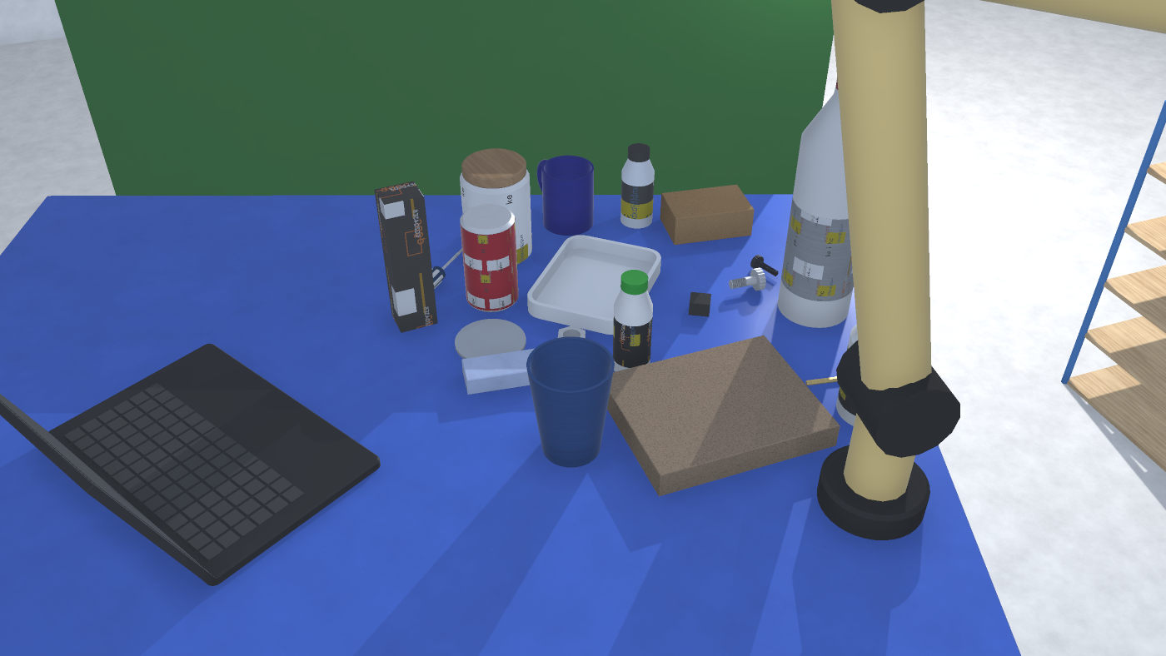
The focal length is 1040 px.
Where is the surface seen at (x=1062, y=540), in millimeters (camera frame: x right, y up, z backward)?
(945, -419, -2043)

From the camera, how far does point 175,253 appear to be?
140.1cm

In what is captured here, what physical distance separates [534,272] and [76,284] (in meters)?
0.59

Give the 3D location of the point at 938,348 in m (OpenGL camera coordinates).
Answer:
(0.865, -0.050, -2.523)

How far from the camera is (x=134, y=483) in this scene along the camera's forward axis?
1.04 m

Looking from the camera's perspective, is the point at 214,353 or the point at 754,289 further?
the point at 754,289

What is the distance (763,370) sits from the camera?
1158 mm

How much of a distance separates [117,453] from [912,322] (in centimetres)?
80.0

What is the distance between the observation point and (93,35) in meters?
1.60

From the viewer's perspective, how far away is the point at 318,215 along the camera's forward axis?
147.9 centimetres

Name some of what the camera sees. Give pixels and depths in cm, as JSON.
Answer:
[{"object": "box", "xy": [406, 255], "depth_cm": 120.1}, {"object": "bottle", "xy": [637, 187], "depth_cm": 141.1}]

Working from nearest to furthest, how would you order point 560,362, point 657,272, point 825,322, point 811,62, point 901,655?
1. point 901,655
2. point 560,362
3. point 825,322
4. point 657,272
5. point 811,62

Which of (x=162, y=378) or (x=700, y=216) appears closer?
(x=162, y=378)

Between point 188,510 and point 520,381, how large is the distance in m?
0.37

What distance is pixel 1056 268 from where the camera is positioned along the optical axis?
9.174ft

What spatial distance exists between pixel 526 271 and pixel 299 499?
465 millimetres

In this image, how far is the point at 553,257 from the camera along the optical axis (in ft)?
4.45

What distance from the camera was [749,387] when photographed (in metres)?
1.14
